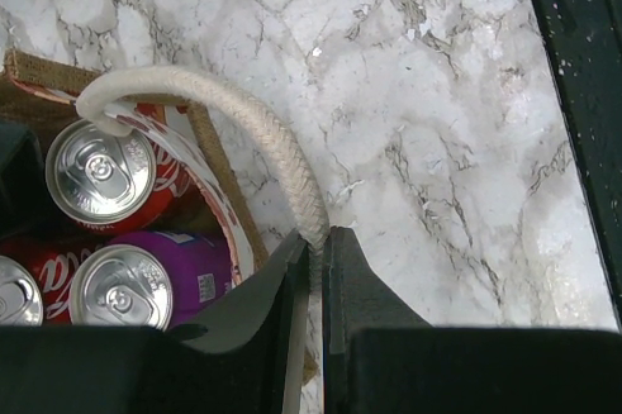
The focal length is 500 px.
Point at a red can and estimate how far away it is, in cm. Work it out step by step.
Position in the image: (53, 261)
Edge pixels: (44, 313), (45, 241)
Span in pixels = √((45 - 44)² + (313 - 241)²) = 72 px
Actual span ≈ 3.7 cm
Distance from the camera = focal length · actual span / span in pixels = 500 · 3.7 / 72 = 25.7 cm
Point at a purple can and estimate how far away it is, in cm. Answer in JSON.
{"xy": [196, 263], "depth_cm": 25.7}
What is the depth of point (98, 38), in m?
0.388
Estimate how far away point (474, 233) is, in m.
0.323
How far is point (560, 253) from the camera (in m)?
0.313
